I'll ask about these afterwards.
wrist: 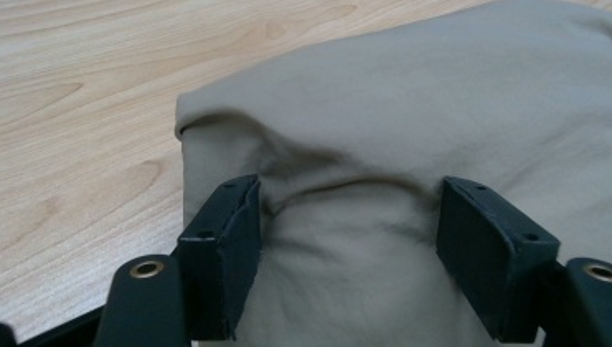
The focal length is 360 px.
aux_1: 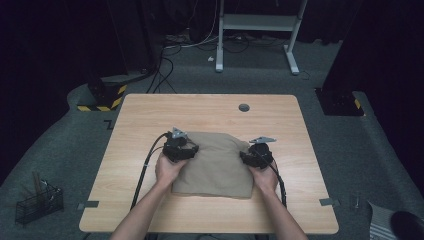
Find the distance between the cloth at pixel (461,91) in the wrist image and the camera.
approximately 5.0in

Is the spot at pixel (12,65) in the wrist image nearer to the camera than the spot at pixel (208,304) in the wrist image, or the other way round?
the spot at pixel (208,304) in the wrist image

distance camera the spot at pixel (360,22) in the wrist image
approximately 8.6in

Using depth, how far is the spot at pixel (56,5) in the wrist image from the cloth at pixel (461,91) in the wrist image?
approximately 8.7in

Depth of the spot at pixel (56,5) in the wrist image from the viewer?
approximately 8.1in

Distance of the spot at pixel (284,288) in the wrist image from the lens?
approximately 3.8in

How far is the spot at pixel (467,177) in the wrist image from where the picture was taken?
approximately 4.4in

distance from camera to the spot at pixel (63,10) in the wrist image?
approximately 8.0in

